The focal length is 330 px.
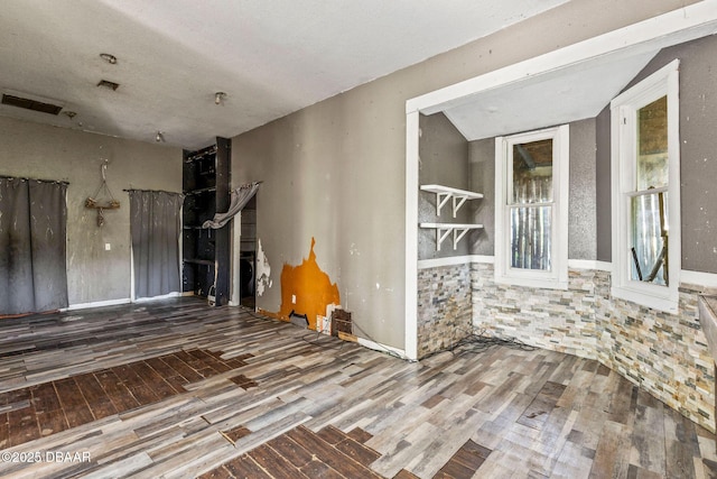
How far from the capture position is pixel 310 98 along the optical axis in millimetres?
4234

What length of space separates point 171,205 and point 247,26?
4.83 m

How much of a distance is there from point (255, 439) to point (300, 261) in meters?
2.72

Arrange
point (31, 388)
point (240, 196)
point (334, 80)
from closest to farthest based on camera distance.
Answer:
point (31, 388)
point (334, 80)
point (240, 196)

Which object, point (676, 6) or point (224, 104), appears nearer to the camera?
point (676, 6)

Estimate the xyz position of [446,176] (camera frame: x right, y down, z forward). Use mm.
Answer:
(1006, -717, 3807)

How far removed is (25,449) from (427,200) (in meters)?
3.44

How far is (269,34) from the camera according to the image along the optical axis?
2.88 m

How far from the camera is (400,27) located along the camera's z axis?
2770 mm

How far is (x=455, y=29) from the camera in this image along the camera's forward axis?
9.08 ft

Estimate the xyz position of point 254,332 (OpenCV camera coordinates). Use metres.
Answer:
(-1.31, 1.18, 4.21)

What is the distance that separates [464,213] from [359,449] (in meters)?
3.03

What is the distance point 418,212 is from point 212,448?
8.09ft

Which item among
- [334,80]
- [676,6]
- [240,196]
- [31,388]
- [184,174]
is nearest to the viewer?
[676,6]

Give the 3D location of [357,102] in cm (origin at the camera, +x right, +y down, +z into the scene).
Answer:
(-1, -159, 387)

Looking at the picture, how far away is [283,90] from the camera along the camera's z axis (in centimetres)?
402

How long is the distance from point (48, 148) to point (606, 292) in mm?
7883

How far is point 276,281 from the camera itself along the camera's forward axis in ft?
16.2

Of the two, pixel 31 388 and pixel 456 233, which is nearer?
pixel 31 388

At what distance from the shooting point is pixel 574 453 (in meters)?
1.89

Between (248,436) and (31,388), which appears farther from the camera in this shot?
(31,388)

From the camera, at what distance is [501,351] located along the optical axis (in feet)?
11.9

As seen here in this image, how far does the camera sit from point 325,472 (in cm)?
172
